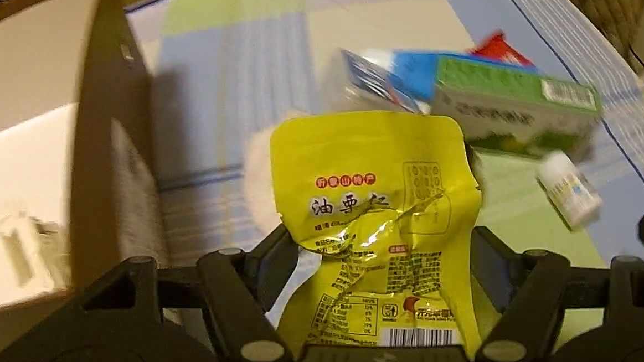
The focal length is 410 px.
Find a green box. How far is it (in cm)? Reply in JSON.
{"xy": [512, 110], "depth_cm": 25.7}
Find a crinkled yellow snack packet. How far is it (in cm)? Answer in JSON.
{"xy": [380, 192], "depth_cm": 13.5}
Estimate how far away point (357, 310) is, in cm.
12.9
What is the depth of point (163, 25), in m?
0.371
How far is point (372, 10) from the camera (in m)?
0.396
